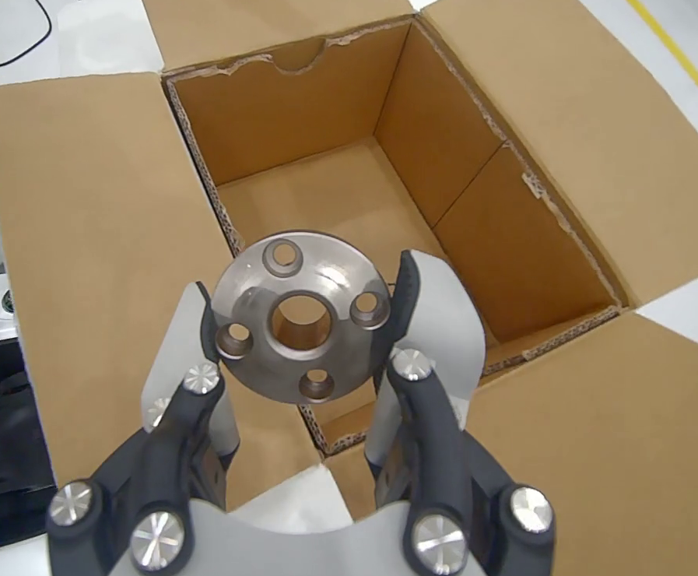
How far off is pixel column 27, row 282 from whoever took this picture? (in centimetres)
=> around 17.6 cm
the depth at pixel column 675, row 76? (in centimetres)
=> around 160.7 cm
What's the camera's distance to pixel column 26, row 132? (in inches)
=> around 8.3 in
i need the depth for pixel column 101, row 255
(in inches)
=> around 7.7 in
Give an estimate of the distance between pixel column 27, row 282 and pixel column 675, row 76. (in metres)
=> around 2.331 m
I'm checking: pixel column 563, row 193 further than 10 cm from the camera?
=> yes
